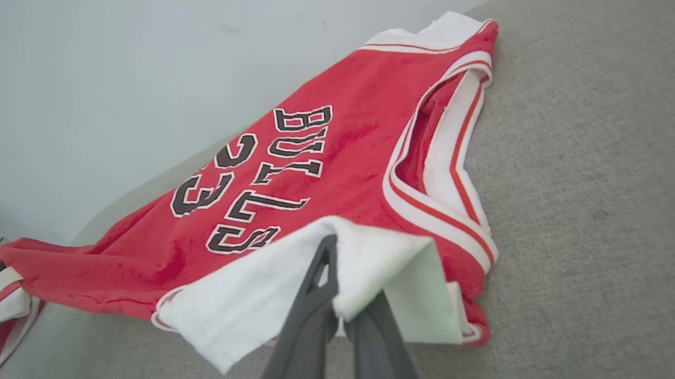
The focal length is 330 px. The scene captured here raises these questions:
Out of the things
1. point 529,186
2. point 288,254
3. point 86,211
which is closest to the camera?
point 288,254

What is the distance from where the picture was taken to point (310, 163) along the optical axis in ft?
0.84

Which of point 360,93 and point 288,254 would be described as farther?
point 360,93

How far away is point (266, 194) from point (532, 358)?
0.20 m

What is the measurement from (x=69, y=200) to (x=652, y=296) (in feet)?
4.21

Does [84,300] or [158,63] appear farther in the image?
[158,63]

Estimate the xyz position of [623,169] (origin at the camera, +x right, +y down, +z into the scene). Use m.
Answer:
(0.134, -0.009, 0.146)

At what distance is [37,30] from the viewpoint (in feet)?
2.03

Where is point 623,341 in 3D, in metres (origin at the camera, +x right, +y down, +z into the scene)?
(0.103, 0.055, 0.110)

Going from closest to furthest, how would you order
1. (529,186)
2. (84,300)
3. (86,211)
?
(529,186) → (84,300) → (86,211)

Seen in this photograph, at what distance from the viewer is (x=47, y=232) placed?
1.12m

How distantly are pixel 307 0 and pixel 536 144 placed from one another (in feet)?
1.71

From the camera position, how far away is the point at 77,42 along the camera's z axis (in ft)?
2.08

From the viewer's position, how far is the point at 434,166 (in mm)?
196

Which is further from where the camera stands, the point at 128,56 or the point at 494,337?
the point at 128,56

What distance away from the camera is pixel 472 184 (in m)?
0.18

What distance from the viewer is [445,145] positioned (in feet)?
0.67

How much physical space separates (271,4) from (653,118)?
58.0 centimetres

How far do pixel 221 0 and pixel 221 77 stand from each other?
15.0 cm

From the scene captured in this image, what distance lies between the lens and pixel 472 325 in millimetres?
134

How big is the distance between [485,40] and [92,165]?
100.5cm

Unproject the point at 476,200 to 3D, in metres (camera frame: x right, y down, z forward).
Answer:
(0.072, 0.006, 0.167)

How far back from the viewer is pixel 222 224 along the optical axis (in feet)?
0.84
